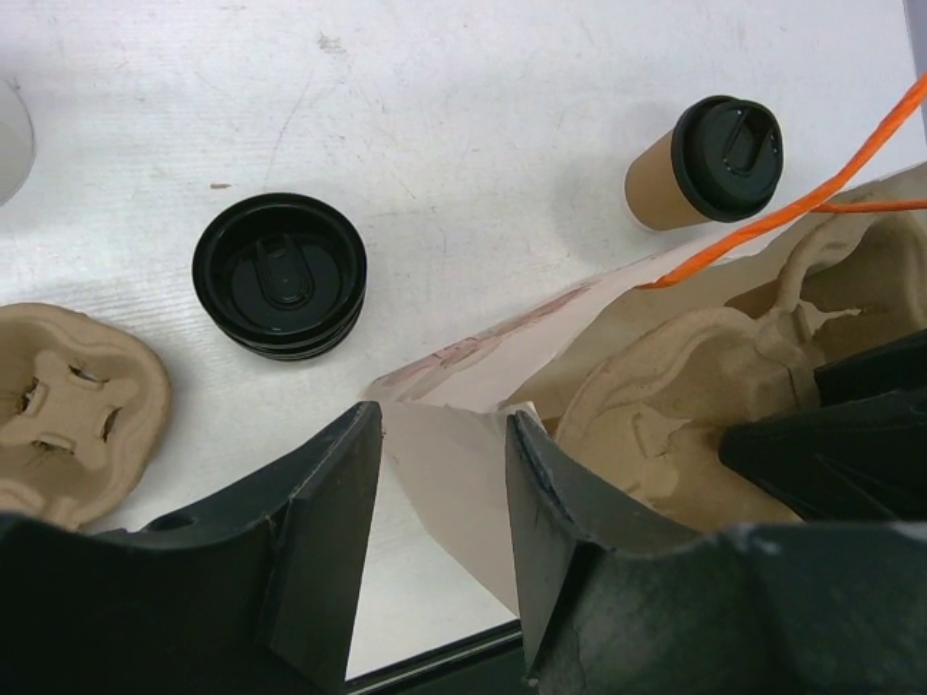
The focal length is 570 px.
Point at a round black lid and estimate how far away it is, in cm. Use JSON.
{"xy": [281, 259], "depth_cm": 31.8}
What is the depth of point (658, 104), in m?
0.490
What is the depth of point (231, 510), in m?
0.079
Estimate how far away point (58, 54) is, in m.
0.346
